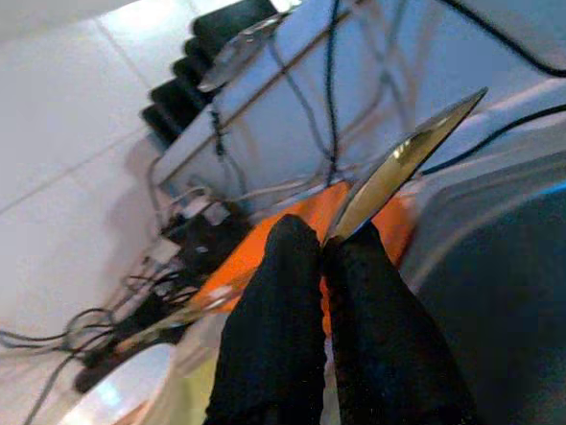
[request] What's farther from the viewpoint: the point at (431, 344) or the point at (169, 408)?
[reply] point at (169, 408)
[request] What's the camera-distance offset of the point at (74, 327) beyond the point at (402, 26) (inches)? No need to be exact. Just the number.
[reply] 15
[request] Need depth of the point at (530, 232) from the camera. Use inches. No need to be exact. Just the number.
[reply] 12
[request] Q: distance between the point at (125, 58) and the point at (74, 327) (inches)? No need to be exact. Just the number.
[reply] 24
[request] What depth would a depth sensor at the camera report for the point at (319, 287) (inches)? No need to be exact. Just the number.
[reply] 3
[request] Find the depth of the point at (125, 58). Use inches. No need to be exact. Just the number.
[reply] 36
